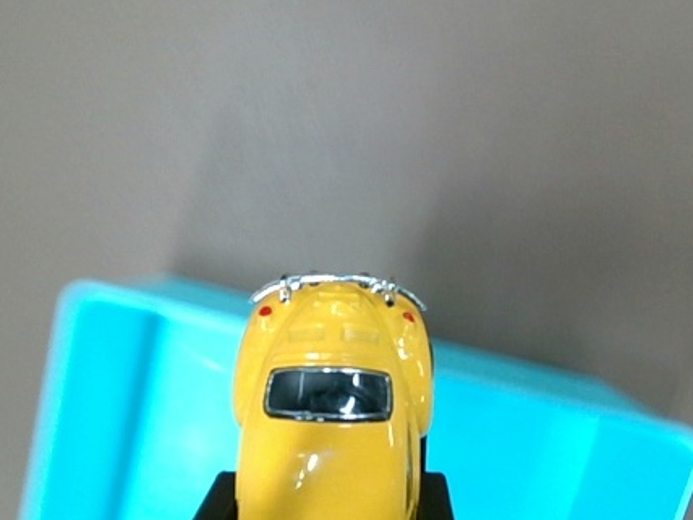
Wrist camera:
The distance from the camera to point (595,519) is 381 mm.
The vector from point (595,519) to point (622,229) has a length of 182 mm.
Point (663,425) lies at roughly 305 mm from the camera.
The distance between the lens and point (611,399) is 338 mm.
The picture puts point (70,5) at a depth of 381 mm.
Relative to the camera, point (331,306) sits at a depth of 149 mm.
